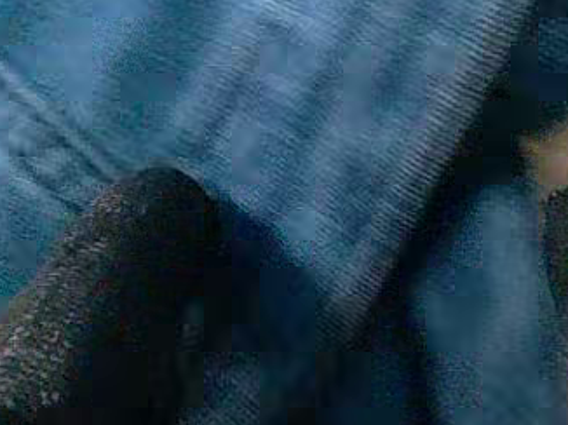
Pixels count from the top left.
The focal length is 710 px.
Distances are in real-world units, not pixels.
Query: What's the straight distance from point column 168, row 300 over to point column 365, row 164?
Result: 3.2 cm
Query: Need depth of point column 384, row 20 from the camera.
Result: 9.2 cm
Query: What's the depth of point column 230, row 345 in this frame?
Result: 9.8 cm
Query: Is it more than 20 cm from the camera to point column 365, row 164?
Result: No
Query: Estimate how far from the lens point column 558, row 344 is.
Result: 9.5 cm
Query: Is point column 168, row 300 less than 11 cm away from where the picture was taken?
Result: Yes
